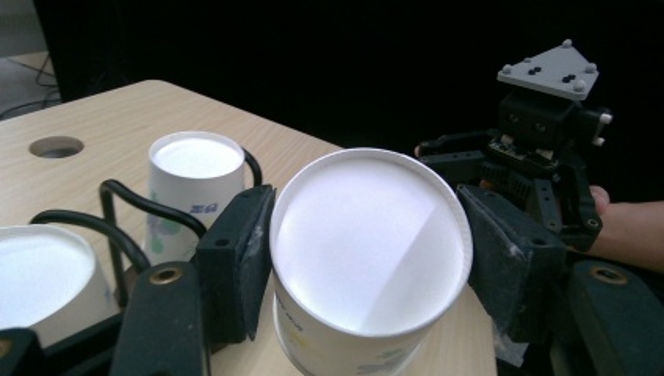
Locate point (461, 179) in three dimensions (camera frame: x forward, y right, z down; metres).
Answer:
(0.251, 0.095, -0.007)

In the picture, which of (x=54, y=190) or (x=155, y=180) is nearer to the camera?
(x=155, y=180)

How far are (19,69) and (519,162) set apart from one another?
2.29 meters

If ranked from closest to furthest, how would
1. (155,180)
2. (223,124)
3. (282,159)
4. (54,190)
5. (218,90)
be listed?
(155,180)
(54,190)
(282,159)
(223,124)
(218,90)

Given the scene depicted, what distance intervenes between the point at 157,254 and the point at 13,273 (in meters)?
0.09

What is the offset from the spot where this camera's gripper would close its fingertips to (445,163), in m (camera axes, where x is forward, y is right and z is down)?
(0.133, 0.073, -0.025)

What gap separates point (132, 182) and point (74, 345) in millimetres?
359

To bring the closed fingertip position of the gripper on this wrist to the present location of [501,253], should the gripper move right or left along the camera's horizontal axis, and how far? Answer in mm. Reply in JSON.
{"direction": "right", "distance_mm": 29}

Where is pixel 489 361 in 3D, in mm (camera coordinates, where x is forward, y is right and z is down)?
(303, 141, 155)

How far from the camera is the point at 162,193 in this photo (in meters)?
0.19

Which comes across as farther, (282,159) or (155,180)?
(282,159)

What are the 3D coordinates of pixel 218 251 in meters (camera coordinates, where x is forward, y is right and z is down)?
(0.068, -0.023, 0.013)

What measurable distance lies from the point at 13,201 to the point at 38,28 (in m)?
1.62

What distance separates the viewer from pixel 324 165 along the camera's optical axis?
0.09 m

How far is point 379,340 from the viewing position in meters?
0.07

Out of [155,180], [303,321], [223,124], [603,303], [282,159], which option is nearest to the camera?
[603,303]

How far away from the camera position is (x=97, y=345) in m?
0.06

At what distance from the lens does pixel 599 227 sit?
7.44 inches

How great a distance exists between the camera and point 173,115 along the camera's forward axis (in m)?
0.51

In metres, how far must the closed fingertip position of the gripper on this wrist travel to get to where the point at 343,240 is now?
0.03

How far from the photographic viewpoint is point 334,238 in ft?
0.28

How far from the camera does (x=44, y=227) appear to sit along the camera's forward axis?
0.457 ft

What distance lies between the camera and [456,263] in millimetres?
83

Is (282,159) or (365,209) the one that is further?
(282,159)

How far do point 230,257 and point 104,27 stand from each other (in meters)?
1.49

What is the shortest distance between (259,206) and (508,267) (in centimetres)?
6.0

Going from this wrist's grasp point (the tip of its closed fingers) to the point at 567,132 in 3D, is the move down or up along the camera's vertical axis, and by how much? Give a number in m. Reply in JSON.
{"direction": "up", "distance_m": 0.044}
